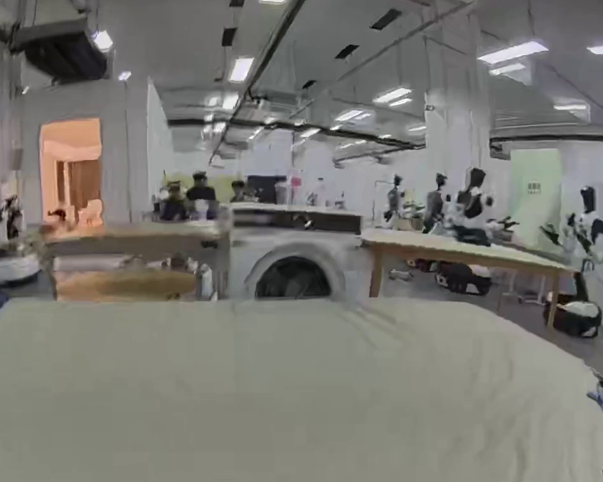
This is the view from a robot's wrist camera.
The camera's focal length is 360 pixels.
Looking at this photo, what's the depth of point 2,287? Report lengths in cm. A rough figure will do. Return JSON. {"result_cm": 277}
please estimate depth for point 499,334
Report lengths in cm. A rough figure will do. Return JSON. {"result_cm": 101}
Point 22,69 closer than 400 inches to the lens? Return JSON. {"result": true}
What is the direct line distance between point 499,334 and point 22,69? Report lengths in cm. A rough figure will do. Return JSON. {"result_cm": 732}
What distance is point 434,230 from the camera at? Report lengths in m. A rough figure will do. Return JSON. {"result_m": 5.61}
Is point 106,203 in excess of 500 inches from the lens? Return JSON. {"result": false}
